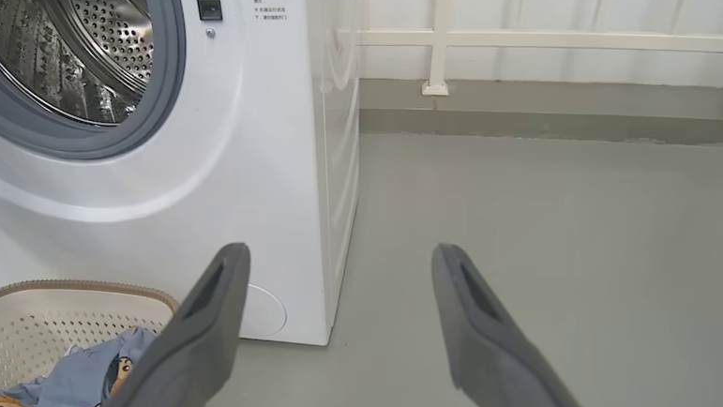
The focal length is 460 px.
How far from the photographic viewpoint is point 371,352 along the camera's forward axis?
651mm

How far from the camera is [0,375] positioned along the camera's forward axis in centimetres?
55.5

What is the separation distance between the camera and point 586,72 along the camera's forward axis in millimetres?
1327

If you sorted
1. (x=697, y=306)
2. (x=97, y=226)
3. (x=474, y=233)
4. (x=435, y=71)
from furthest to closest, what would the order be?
(x=435, y=71) > (x=474, y=233) > (x=697, y=306) > (x=97, y=226)

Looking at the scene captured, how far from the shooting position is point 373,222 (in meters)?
0.897

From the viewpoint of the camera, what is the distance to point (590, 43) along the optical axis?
1.140 m

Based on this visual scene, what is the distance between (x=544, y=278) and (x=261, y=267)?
1.532 feet

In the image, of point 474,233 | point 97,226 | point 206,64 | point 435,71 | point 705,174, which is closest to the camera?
point 206,64

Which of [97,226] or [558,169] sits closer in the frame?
[97,226]

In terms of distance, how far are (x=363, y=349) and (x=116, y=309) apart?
1.077ft

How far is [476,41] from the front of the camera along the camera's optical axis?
1169 millimetres

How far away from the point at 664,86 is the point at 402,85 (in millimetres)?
707

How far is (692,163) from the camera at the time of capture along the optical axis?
1081mm

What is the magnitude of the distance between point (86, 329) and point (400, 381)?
0.416m

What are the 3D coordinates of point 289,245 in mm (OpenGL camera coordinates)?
(-83, -47, -531)

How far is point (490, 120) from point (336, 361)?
30.85 inches

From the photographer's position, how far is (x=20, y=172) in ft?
1.736

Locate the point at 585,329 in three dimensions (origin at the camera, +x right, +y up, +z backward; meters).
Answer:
(0.312, -0.176, -0.685)

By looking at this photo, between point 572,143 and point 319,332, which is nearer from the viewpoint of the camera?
point 319,332

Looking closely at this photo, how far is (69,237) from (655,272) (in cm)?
86.6

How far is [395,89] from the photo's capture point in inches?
50.18

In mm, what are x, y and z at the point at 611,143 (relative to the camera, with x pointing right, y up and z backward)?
(603, 145, -1168)

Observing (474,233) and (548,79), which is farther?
(548,79)
